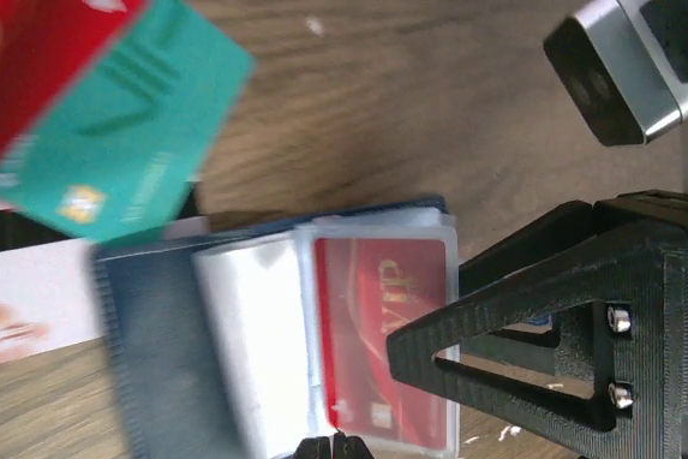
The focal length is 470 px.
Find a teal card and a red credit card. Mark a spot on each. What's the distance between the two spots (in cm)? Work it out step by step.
Teal card: pixel (101, 171), depth ≈ 15.4 cm
Red credit card: pixel (13, 53), depth ≈ 13.5 cm
Difference in the image plane ≈ 3.4 cm
Depth difference = 15.4 - 13.5 = 1.9 cm
Total distance = √(difference in the image plane² + depth difference²) = √(3.4² + 1.9²) = 3.9 cm
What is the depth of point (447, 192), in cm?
23.0
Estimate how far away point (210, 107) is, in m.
0.17
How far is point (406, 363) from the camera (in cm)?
14.9
